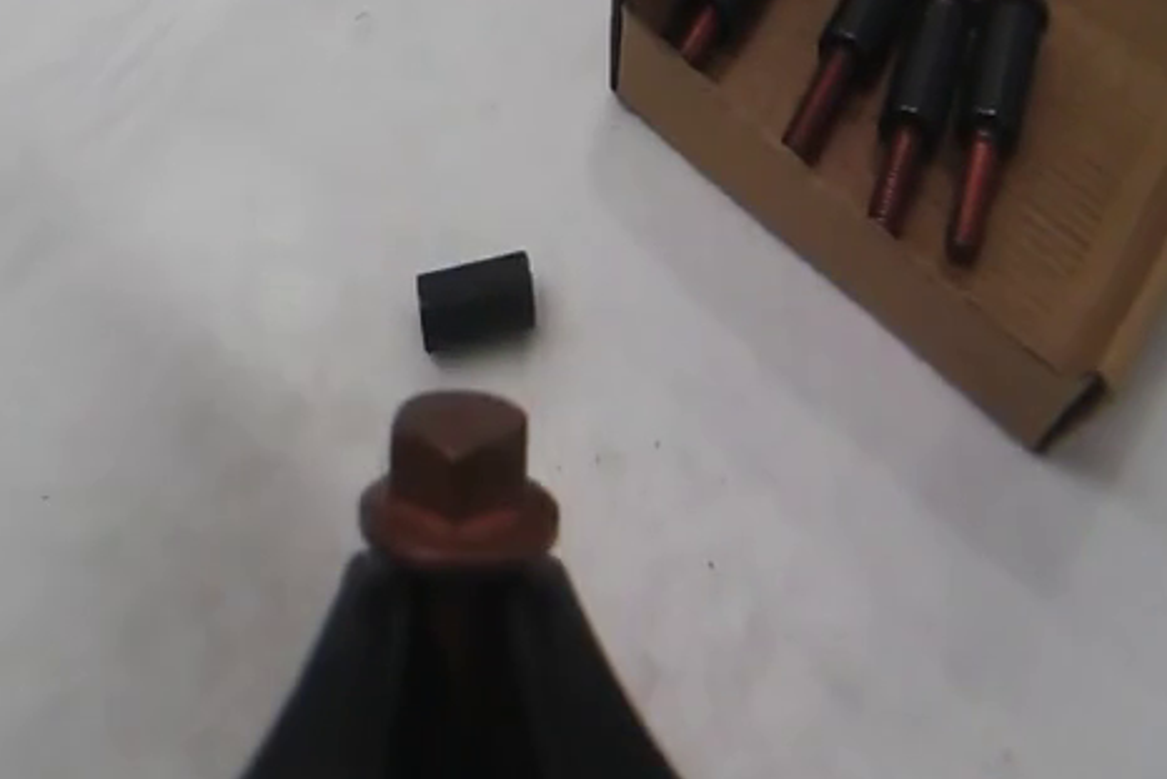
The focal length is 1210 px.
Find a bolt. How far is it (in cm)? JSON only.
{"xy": [457, 502], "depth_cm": 10.3}
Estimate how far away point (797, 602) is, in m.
0.28
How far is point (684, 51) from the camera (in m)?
0.34
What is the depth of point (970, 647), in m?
0.28
